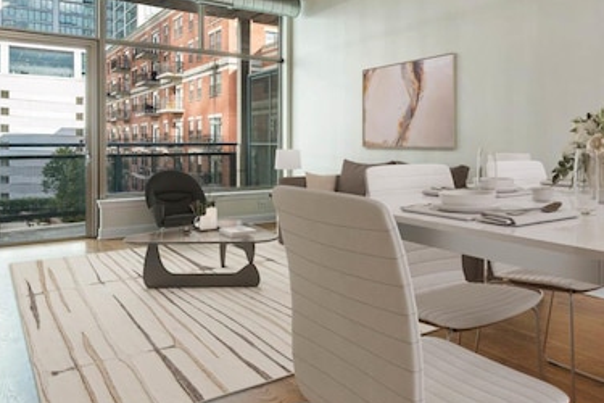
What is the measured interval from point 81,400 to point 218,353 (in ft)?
2.08

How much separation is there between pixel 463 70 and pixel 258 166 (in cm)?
361

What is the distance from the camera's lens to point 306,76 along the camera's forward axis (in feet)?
22.7

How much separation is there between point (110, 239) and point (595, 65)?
5046mm

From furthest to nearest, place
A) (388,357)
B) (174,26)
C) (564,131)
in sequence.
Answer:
(174,26)
(564,131)
(388,357)

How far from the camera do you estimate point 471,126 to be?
4.47m

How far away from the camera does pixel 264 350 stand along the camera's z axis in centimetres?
282

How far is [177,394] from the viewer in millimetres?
2394

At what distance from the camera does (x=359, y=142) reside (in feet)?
19.5

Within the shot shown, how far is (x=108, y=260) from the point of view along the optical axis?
198 inches

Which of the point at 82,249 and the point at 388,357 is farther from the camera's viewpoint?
the point at 82,249

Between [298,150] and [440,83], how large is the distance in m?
2.20

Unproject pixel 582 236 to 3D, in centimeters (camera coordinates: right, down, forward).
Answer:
(58, 7, 107)

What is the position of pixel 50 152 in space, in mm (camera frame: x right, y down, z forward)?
(-2646, -552, 6116)

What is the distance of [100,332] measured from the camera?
10.4 ft

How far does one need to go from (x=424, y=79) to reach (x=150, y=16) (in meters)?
3.53

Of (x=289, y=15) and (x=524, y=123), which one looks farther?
(x=289, y=15)

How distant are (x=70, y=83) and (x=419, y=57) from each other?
3842 mm

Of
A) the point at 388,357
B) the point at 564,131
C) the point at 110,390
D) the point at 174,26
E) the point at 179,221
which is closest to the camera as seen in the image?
the point at 388,357

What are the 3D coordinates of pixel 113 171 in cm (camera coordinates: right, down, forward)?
(-210, -36, 642)

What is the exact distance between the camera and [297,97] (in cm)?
714

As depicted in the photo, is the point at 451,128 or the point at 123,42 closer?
the point at 451,128

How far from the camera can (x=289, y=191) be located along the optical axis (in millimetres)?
1081
